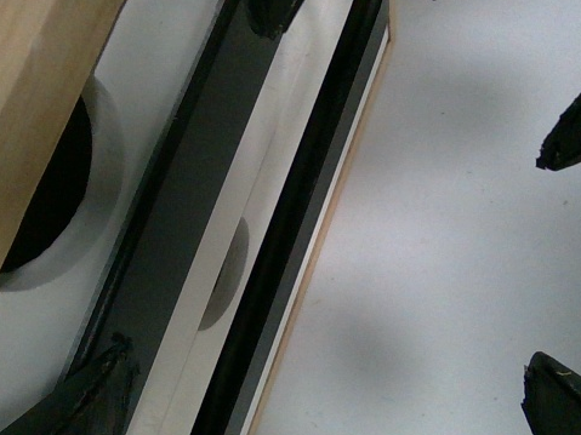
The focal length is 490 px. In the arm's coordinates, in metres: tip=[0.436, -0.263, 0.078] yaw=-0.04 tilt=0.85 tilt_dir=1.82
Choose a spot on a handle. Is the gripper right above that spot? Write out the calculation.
Handle: at (282, 252)
Where the gripper would land: (382, 370)
Gap right in the image ≈ -0.012 m
Gap up in the image ≈ 0.025 m
Image right, in the arm's axes = (cos(yaw), sin(yaw)) = (cos(-0.04), sin(-0.04)) = (0.999, -0.040)
Image up, in the arm's axes = (-sin(yaw), cos(yaw)) = (0.040, 0.999)
Move = gap right × image right + gap up × image up = -0.012 × (0.999, -0.040) + 0.025 × (0.040, 0.999) = (-0.011, 0.025) m
New position = tip + move = (0.436, -0.263) + (-0.011, 0.025) = (0.425, -0.238) m
Distance to move = √((-0.011)² + 0.025²) = 0.027 m
Lined up (within 0.02 m)? 0.027 ≥ 0.02, so no
